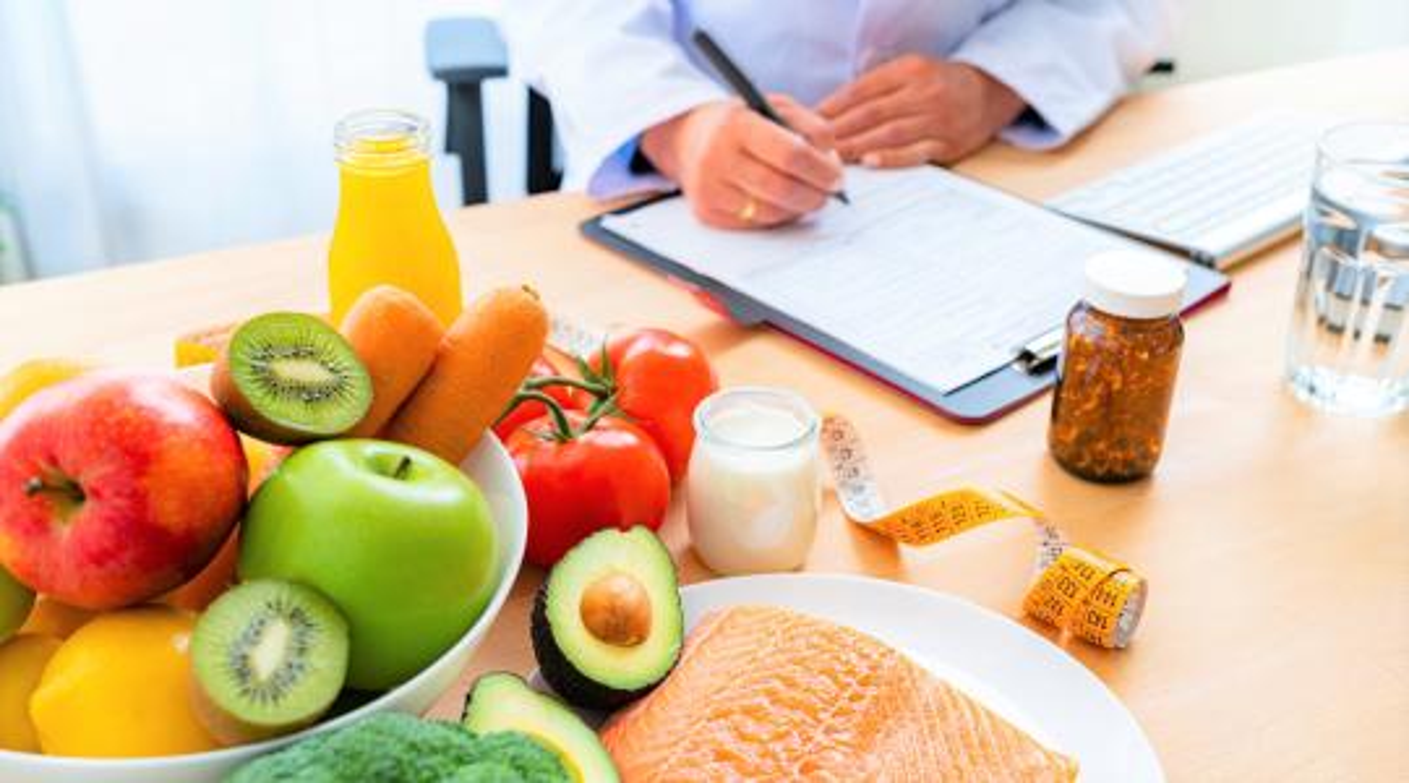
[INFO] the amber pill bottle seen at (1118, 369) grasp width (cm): 4.7
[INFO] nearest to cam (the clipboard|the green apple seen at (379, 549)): green apple
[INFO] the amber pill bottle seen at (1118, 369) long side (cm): 9.5
